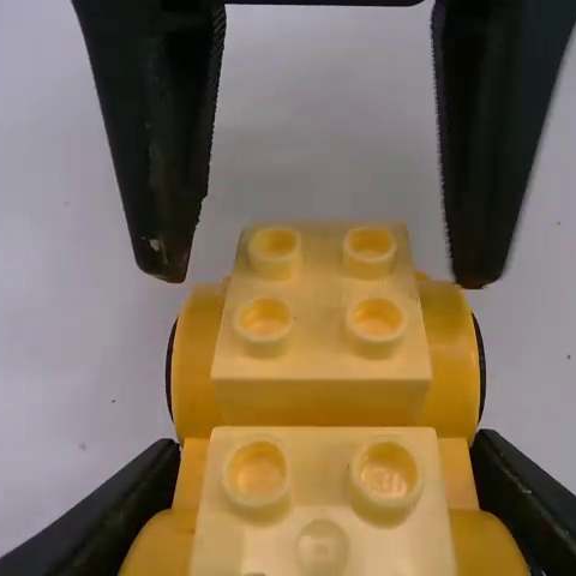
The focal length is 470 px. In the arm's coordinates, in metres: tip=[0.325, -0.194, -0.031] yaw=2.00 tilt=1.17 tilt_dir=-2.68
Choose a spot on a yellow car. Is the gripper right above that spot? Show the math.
Yellow car: at (323, 397)
Spot straight below the gripper: (323, 462)
Offset right in the image ~ 0.003 m
Offset up in the image ~ -0.001 m
Image right, in the arm's axes = (cos(yaw), sin(yaw)) = (cos(2.00), sin(2.00)) = (-0.416, 0.909)
Image up, in the arm's axes = (-sin(yaw), cos(yaw)) = (-0.909, -0.416)
Move = offset right * image right + offset up * image up = 0.003 * (-0.416, 0.909) + (-0.001) * (-0.909, -0.416) = (0.000, 0.003) m
Target = tip + move = (0.325, -0.194) + (0.000, 0.003) = (0.325, -0.191) m
Distance to move = sqrt(0.000**2 + 0.003**2) = 0.003 m
Lined up (within 0.02 m)? 0.003 < 0.02, so yes
